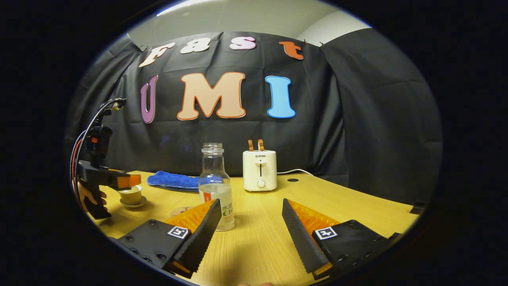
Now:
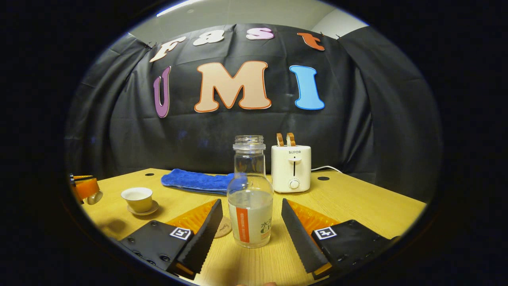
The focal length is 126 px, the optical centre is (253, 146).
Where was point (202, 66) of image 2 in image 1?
[185, 76]
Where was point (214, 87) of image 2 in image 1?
[195, 97]
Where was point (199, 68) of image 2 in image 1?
[183, 78]
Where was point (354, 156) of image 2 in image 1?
[325, 160]
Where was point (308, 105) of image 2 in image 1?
[280, 114]
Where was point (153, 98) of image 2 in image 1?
[140, 104]
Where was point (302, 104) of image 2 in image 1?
[274, 113]
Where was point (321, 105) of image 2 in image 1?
[292, 113]
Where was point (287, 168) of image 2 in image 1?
[254, 169]
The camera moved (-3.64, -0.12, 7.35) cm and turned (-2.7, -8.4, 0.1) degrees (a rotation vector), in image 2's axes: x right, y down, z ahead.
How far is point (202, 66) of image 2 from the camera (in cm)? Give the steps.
Same point in image 1: (185, 76)
Lens distortion: too large to triangulate
Estimated depth ≈ 55.2 cm
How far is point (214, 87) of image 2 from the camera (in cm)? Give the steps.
Same point in image 1: (195, 97)
Lens distortion: too large to triangulate
Estimated depth ≈ 57.1 cm
